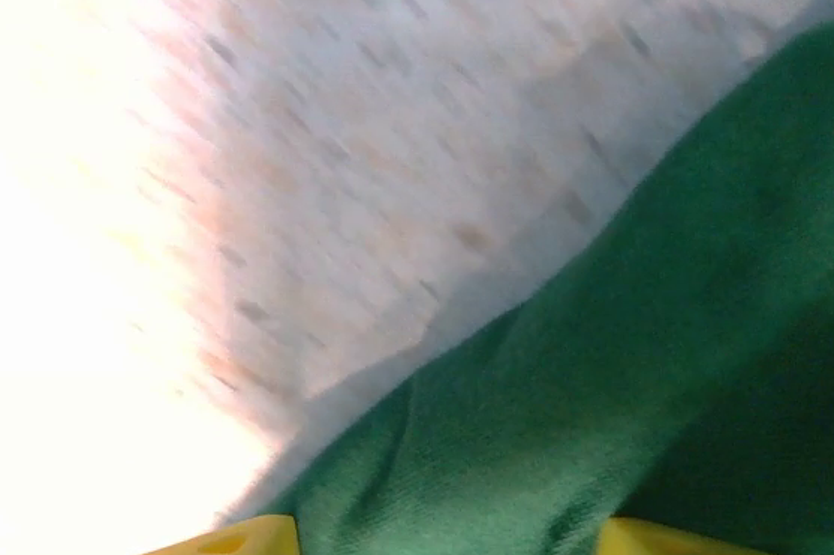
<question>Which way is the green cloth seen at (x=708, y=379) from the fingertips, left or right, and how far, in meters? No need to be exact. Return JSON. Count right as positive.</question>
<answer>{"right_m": 0.04}</answer>
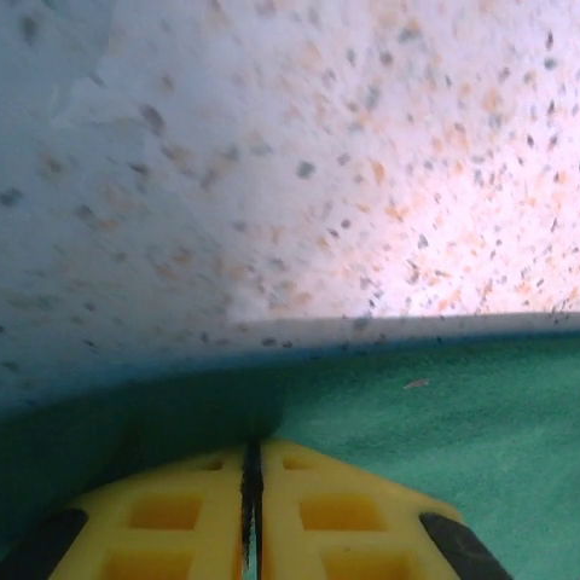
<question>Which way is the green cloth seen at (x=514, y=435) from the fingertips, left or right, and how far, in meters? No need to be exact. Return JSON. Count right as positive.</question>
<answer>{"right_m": 0.08}</answer>
